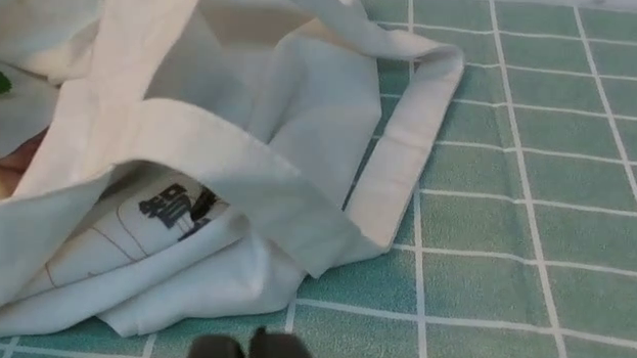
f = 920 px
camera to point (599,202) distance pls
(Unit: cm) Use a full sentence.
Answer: The distance between the lens and point (599,202) is 42.4 cm.
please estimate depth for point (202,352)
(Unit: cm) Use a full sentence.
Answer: Along the camera's viewing axis, point (202,352) is 11.1 cm out.
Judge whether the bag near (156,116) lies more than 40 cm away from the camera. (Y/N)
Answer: N
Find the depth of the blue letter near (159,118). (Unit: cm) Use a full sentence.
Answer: I can't answer that: there isn't a blue letter in the photo.
